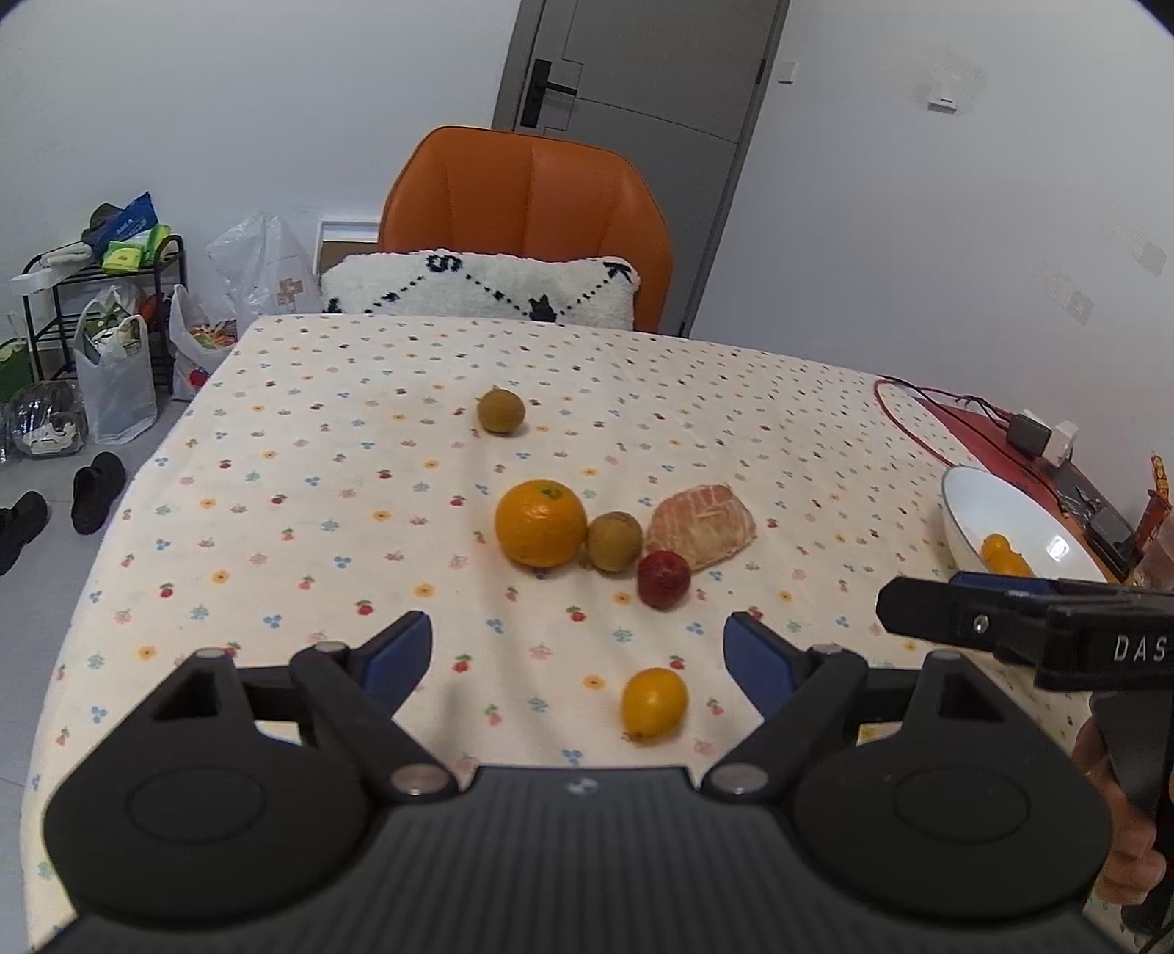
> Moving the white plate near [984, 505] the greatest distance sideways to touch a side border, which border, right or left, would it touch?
left
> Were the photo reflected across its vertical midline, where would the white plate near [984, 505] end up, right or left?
left
